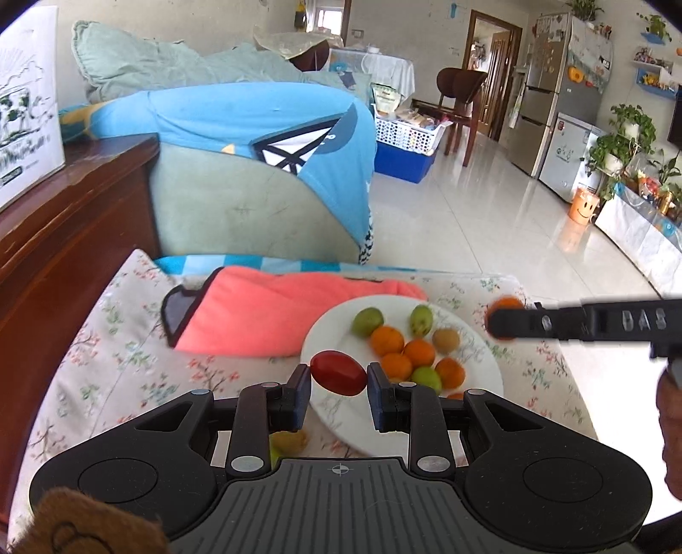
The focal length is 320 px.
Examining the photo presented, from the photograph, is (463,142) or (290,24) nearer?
(290,24)

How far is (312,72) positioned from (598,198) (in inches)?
85.33

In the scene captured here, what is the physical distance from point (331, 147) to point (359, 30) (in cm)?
447.0

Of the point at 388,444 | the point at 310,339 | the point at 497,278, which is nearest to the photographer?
the point at 388,444

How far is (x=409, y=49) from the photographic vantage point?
3.344 meters

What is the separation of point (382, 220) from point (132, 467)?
1336 millimetres

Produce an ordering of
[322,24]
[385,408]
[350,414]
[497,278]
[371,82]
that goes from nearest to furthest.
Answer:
1. [385,408]
2. [350,414]
3. [497,278]
4. [371,82]
5. [322,24]

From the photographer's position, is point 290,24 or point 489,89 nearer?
point 290,24

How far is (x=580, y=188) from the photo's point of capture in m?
1.759

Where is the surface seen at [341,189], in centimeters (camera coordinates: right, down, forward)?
(0.0, -13.7, 39.8)

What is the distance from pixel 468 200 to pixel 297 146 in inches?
62.23

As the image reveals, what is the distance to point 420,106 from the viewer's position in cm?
210.7

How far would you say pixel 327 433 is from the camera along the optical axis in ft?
0.827

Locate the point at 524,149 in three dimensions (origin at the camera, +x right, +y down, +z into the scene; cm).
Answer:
(186.2, -147.5, 260.2)

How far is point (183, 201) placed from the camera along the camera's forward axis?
40.6 centimetres

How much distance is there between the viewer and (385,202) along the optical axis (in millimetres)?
1471

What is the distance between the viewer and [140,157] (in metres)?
0.313

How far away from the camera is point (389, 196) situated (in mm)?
1535

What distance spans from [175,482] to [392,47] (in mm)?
4799

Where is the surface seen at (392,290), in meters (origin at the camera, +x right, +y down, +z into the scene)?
(0.063, -0.005, 0.388)

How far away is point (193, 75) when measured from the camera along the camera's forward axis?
0.700 metres

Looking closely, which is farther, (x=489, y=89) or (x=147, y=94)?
(x=489, y=89)

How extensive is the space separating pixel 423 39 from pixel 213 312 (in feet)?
15.708
